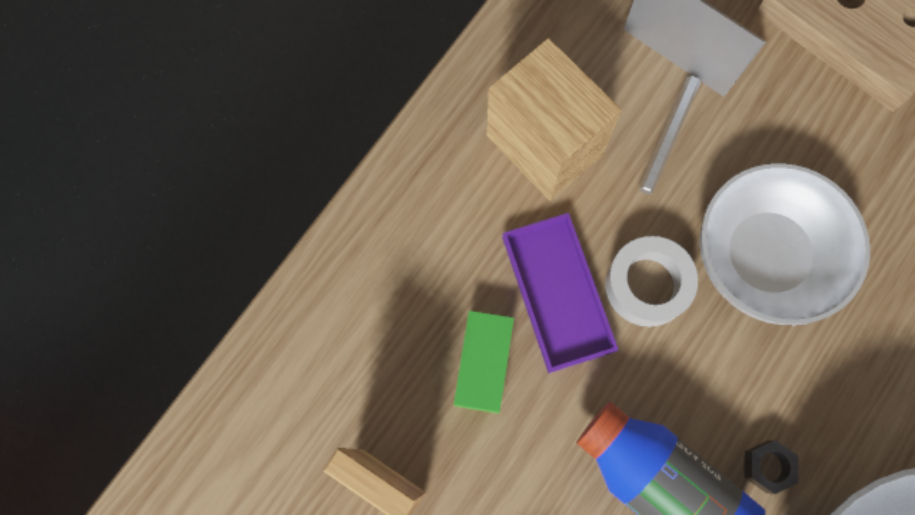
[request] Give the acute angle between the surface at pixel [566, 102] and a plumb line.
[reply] 90 degrees
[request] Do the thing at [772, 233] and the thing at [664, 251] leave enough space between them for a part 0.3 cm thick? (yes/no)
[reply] yes
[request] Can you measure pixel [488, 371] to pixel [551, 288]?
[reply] 6.6 cm
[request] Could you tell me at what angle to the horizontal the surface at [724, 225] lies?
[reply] 29 degrees
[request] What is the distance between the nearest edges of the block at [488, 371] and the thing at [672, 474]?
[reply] 4.6 cm
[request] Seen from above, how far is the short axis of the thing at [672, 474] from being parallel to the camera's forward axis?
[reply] 40 degrees
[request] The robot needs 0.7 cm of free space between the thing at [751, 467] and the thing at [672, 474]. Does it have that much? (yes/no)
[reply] yes
